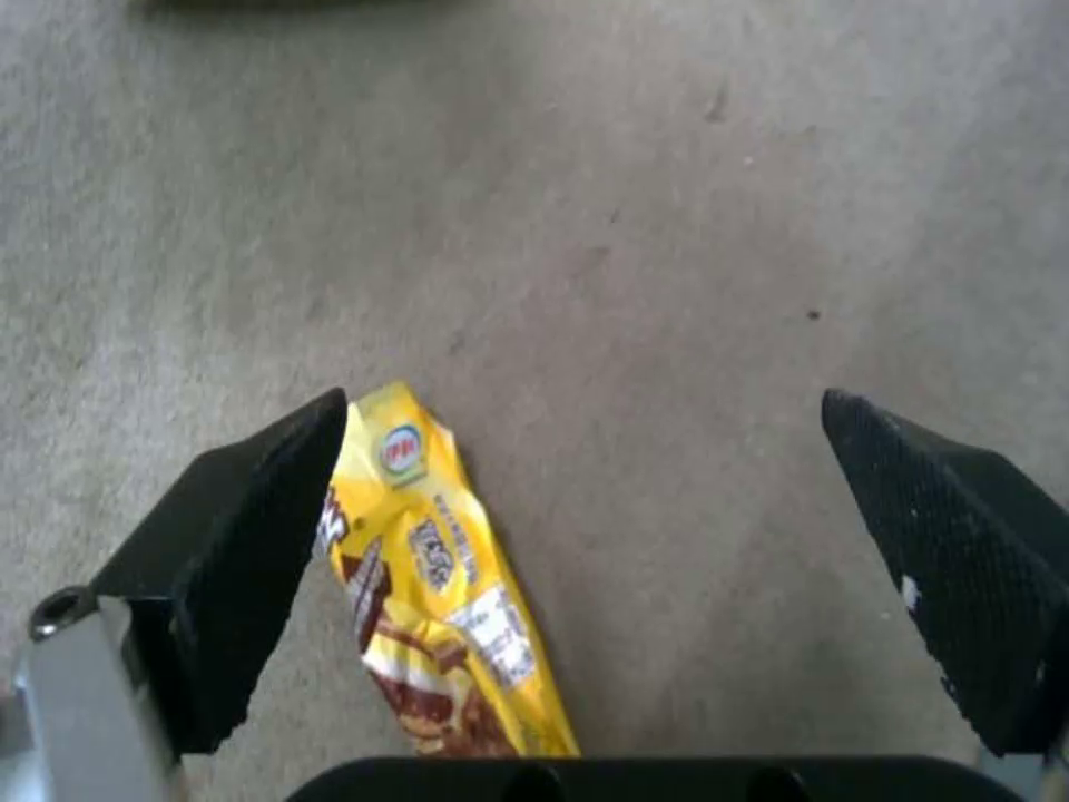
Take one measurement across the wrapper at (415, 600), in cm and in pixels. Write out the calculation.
Real span: about 6.7 cm
Opposite edges: (354, 627), (507, 560)
Span in pixels = sqrt((507 - 354)^2 + (627 - 560)^2) = 167 px
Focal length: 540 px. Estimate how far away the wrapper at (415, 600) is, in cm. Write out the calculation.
Distance = focal length * real span / span in pixels = 540 * 6.7 / 167 = 21.7 cm
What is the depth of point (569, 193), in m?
0.290
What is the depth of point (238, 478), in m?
0.087
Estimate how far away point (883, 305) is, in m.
0.280
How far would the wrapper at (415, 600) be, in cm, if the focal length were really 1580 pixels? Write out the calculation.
Distance = focal length * real span / span in pixels = 1580 * 6.7 / 167 = 63.4 cm
